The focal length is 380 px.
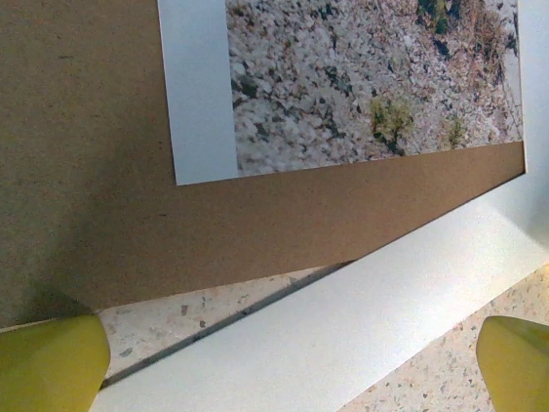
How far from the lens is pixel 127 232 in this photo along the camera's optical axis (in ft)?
0.300

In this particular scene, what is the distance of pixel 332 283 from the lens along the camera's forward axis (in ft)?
0.408

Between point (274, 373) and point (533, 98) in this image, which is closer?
point (274, 373)

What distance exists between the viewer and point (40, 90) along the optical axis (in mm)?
78

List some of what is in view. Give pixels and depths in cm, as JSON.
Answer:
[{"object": "board", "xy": [69, 108], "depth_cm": 8.1}]

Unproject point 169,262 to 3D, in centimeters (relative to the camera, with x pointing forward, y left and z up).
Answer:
(9.8, 2.7, -1.4)

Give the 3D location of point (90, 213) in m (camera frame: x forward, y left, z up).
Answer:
(0.087, 0.042, -0.002)

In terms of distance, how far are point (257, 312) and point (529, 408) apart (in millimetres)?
68

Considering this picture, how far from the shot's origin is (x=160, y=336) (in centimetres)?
10.0

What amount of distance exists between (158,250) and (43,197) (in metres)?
0.028

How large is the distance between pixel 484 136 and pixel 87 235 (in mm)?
145

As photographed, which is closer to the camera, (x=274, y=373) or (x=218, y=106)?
(x=218, y=106)

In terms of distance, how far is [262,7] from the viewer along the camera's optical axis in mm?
97

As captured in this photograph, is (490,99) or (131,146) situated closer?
(131,146)

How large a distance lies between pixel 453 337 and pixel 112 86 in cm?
16.2

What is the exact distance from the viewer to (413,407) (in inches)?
6.23

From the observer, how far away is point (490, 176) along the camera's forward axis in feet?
0.509

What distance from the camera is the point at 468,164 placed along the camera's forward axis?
5.77 inches
